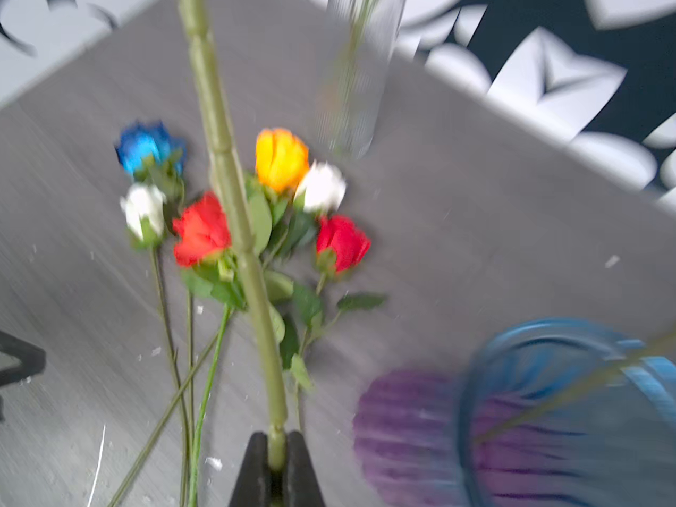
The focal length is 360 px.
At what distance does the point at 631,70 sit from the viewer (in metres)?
0.459

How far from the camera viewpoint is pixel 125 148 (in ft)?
1.169

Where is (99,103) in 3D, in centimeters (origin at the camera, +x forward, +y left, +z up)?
(43.7, 32.7, 19.3)

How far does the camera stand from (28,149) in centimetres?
39.8

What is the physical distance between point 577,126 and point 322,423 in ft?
1.579

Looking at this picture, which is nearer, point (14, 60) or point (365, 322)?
point (365, 322)

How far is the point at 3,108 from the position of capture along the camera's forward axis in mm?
414

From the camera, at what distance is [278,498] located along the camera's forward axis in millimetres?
77

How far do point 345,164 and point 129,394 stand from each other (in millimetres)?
340

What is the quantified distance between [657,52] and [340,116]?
0.333 meters

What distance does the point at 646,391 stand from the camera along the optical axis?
0.165m

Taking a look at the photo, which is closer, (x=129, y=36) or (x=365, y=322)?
(x=365, y=322)

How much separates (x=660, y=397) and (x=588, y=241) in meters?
0.339

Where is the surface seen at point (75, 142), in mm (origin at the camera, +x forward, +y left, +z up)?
(411, 343, 136)

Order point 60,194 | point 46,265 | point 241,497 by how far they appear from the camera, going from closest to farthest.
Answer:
point 241,497 < point 46,265 < point 60,194

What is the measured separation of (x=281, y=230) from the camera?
15.56 inches

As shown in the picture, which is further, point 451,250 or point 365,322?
point 451,250

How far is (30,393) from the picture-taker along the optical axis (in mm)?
305

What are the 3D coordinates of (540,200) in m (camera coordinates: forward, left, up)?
(0.472, -0.232, 0.059)

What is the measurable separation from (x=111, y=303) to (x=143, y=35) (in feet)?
1.280

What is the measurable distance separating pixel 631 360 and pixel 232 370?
0.963 ft

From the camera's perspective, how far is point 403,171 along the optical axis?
18.19 inches

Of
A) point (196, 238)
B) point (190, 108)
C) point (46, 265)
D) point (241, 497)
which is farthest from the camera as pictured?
point (190, 108)
